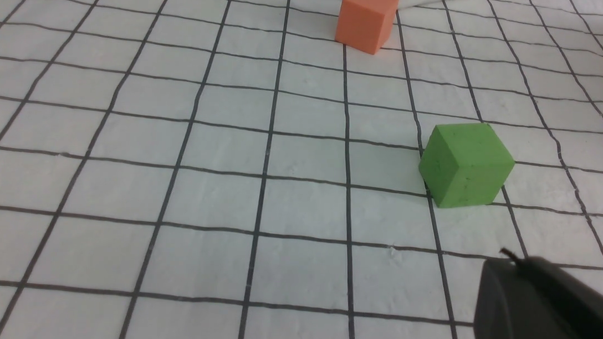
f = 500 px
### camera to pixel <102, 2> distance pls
roughly 41.2 centimeters

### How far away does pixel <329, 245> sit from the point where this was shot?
roughly 26.3 centimeters

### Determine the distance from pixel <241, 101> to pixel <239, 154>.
roughly 5.3 centimeters

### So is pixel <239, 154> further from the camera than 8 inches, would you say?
yes

